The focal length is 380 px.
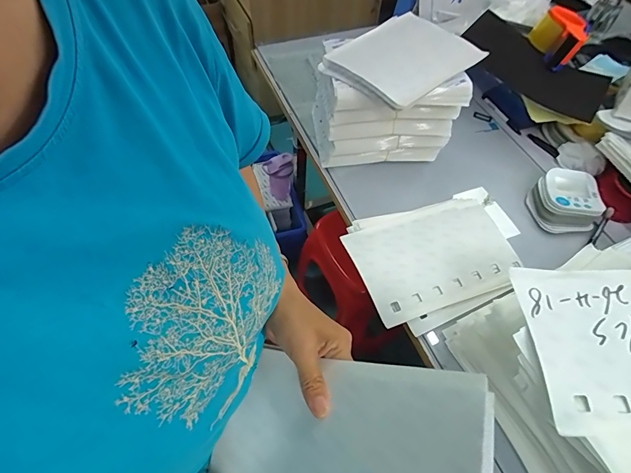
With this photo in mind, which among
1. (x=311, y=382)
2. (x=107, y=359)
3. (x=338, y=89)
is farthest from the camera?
(x=338, y=89)

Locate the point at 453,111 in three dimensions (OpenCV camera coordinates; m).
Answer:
(0.232, -0.211, 0.635)

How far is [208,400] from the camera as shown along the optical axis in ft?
0.89

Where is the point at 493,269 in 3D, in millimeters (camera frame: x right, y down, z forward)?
(282, 53, 600)

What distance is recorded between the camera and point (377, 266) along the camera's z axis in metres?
0.59

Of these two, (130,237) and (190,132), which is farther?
(190,132)

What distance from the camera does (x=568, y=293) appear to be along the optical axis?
406 mm

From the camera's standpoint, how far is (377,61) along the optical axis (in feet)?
1.96

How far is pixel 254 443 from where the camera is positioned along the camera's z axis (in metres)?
0.33

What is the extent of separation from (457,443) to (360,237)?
389 mm

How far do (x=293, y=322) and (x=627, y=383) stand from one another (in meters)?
0.32

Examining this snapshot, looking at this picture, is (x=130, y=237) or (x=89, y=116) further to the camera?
(x=130, y=237)

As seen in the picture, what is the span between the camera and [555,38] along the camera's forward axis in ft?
2.48

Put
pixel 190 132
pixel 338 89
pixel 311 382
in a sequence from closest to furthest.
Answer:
pixel 190 132
pixel 311 382
pixel 338 89

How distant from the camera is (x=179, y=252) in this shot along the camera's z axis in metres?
0.23

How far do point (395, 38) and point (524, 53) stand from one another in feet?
1.12

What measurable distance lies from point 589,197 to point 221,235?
2.199ft

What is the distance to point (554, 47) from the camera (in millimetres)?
769

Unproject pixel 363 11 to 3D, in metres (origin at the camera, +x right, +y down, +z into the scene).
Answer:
(0.186, -0.875, 1.469)

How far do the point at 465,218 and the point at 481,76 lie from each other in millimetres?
342

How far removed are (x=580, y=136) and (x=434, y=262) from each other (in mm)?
394

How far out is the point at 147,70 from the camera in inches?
8.67
